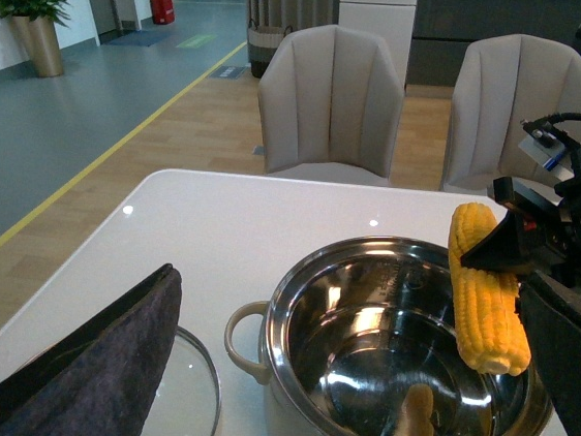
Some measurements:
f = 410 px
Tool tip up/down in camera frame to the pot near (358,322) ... down
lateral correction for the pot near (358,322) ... right
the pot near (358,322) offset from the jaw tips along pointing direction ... 24.3 cm
